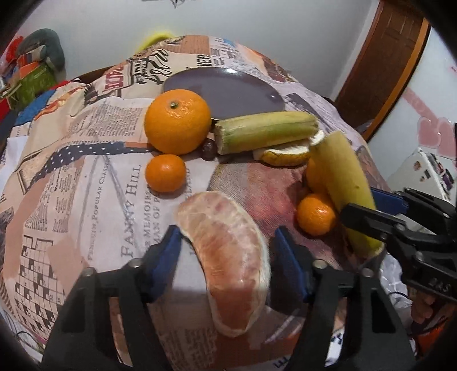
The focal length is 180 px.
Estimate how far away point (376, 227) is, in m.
0.082
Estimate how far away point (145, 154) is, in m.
0.155
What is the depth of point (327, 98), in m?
1.939
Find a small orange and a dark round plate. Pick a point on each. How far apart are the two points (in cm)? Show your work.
Small orange: at (165, 171), depth ~ 12.2 cm
Dark round plate: at (232, 93), depth ~ 26.2 cm
Difference across the image ~ 14.9 cm
Depth difference = 26.2 - 12.2 = 14.0 cm
Distance = sqrt(difference across the image**2 + depth difference**2) = sqrt(14.9**2 + 14.0**2) = 20.4 cm
